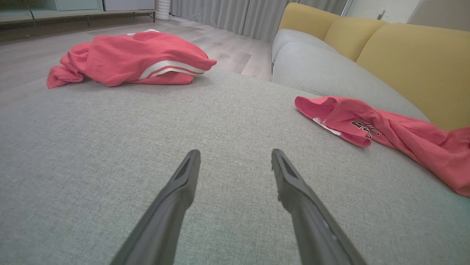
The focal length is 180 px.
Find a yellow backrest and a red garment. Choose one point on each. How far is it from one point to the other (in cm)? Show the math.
Yellow backrest: at (415, 55), depth ≈ 85.6 cm
Red garment: at (149, 57), depth ≈ 25.7 cm
Offset in the image plane ≈ 108.0 cm
Depth offset = 85.6 - 25.7 = 59.9 cm
Distance = √(offset in the image plane² + depth offset²) = √(108.0² + 59.9²) = 123.5 cm
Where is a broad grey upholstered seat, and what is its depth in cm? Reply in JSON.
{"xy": [97, 140], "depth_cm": 18.3}
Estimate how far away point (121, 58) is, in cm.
25.8
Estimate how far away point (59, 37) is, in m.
1.356
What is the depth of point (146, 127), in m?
0.208
